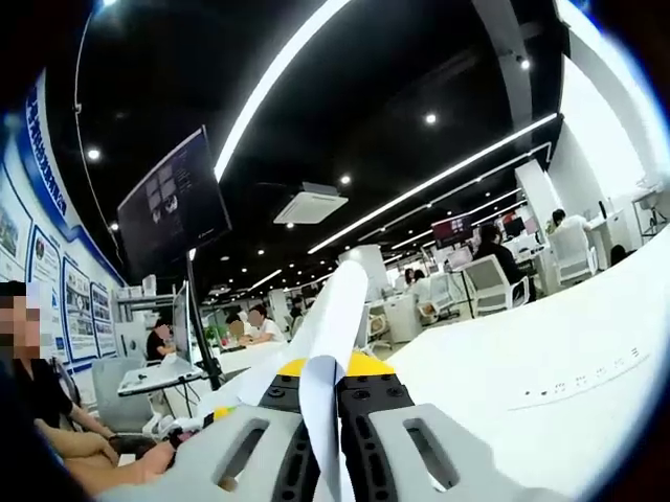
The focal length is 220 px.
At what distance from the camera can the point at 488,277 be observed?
1.606 m

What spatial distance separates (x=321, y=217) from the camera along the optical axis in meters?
3.870

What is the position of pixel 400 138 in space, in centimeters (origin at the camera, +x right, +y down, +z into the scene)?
(94.9, -168.3, 280.2)

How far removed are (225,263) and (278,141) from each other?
3.953 metres

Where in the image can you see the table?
(544, 366)

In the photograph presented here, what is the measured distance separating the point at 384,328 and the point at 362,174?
2.616 metres

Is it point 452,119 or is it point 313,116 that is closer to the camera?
point 313,116

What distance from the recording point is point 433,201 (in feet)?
16.491

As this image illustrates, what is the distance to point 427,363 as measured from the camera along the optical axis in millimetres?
536

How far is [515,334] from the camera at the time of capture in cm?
42.9

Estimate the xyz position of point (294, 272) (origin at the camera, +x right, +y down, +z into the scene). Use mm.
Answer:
(-1043, 480, 5595)

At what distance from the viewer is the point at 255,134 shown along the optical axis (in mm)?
2168

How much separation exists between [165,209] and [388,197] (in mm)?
4478

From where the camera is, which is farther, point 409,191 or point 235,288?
point 235,288

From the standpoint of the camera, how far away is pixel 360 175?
3563mm

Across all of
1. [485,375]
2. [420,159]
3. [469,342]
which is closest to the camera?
[485,375]

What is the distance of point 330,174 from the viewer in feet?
10.967

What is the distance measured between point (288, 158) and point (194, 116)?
1432mm

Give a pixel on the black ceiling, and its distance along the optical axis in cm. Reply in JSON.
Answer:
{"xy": [345, 115], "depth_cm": 224.1}
